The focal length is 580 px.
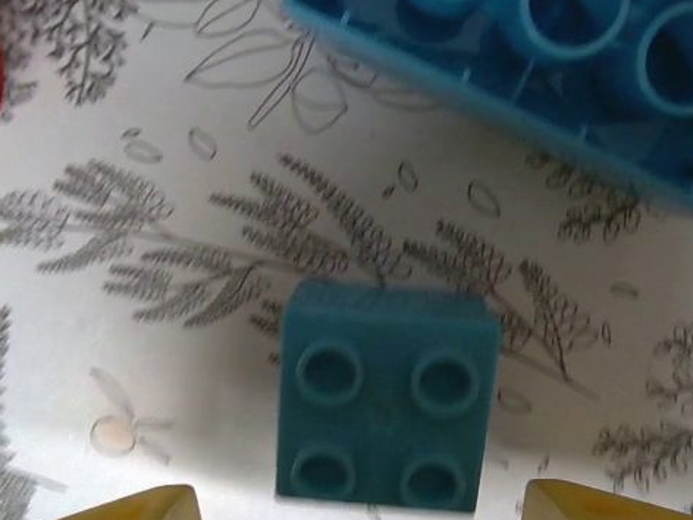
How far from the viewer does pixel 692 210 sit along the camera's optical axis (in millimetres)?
73

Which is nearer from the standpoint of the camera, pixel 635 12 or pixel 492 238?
pixel 635 12

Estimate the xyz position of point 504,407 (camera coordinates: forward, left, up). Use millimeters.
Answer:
(103, -29, -27)

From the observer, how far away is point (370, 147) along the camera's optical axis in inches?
3.76

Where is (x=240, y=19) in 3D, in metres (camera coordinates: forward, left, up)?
(0.093, 0.017, 0.038)

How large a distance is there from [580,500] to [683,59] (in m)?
0.062

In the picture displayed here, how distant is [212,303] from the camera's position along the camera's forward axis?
10.2 cm

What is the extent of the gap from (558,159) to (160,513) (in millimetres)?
80

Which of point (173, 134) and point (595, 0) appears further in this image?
point (173, 134)

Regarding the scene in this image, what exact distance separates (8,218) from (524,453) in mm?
102

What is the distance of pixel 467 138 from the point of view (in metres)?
0.094

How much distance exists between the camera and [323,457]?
0.084 m

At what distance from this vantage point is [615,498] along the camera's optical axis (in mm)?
79

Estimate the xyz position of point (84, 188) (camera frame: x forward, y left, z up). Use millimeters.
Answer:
(100, 45, 12)

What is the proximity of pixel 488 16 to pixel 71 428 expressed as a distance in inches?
4.04

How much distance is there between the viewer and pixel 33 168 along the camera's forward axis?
3.93 inches

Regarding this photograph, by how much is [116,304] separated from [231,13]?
0.176 ft

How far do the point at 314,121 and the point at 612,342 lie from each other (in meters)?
0.064

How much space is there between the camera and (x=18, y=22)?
0.095m

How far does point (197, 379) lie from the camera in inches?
4.15

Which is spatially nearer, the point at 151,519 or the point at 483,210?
the point at 151,519
